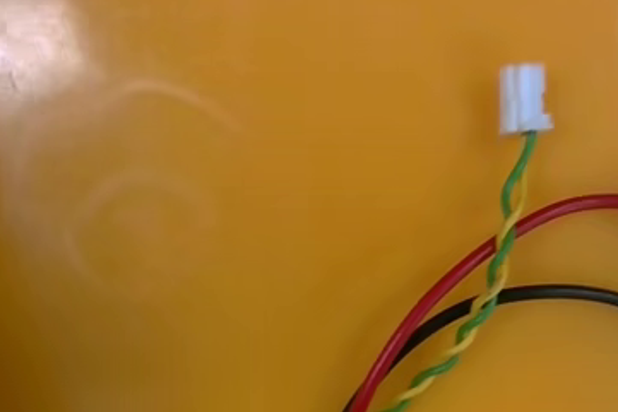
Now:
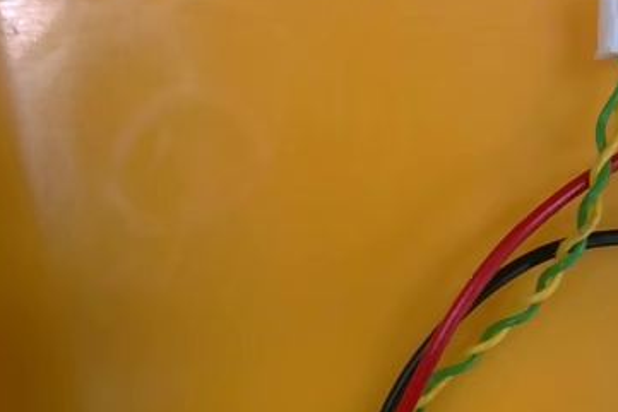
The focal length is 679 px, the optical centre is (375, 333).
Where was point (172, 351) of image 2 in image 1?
[132, 400]
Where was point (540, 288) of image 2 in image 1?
[458, 340]
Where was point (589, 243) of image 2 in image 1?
[500, 299]
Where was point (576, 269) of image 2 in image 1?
[490, 322]
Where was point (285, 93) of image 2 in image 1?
[223, 170]
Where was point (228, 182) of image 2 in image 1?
[176, 249]
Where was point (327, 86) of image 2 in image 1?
[261, 163]
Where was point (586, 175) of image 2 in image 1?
[493, 240]
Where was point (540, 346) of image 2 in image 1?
[464, 389]
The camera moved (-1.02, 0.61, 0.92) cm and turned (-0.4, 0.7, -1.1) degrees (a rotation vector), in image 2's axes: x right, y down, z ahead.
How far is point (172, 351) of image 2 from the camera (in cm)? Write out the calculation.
Same point in image 1: (132, 400)
Lens distortion: small
With the camera's turn undone = (132, 400) rotated by (0.4, -0.7, 1.1) degrees = (122, 391)
Parallax in x = 122 - 172 = -50 px
Pixels from centre = 122 - 375 = -253 px
Depth = (focal length * move right - pixels from centre * move ahead) / parallax = (679 * (-1.02) - (-253) * 0.92) / (-50) = (-692.58 - (-232.76)) / (-50) = -459.82 / (-50) = 9.2 cm
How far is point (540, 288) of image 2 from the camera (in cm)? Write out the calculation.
Same point in image 1: (458, 340)
Lens distortion: small
With the camera's turn undone = (458, 340) rotated by (0.4, -0.7, 1.1) degrees = (449, 337)
Parallax in x = 449 - 540 = -91 px
Pixels from centre = 449 - 375 = 74 px
Depth = (focal length * move right - pixels from centre * move ahead) / parallax = (679 * (-1.02) - 74 * 0.92) / (-91) = (-692.58 - 68.08) / (-91) = -760.66 / (-91) = 8.4 cm
